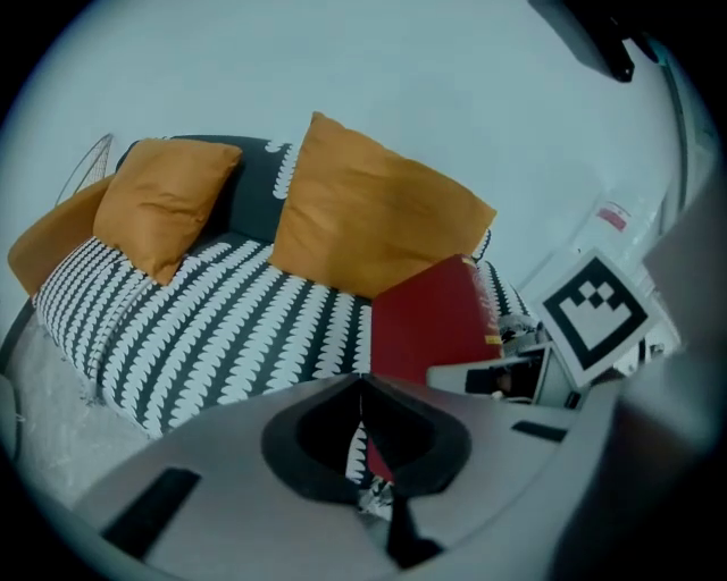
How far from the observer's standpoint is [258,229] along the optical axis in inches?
17.92

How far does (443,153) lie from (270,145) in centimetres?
49.5

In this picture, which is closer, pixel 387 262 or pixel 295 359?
pixel 295 359

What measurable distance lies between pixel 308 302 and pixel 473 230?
0.438 m

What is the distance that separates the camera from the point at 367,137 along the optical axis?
0.932 feet

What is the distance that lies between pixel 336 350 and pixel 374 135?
570 millimetres

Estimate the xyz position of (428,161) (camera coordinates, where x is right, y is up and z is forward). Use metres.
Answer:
(0.197, 0.397, 0.432)

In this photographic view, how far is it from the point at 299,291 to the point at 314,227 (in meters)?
0.148

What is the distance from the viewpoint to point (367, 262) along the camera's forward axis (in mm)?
383

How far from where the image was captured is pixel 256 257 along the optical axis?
1.383 feet

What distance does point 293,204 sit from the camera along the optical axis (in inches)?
12.83

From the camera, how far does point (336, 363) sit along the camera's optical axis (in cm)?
28.9

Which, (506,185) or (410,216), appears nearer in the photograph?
(410,216)

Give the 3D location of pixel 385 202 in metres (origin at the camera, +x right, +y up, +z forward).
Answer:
(0.043, 0.178, 0.319)

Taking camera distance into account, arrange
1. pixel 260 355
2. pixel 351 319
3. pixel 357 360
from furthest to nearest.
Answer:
pixel 351 319 → pixel 357 360 → pixel 260 355

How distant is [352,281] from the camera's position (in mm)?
411

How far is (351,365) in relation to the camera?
0.970ft
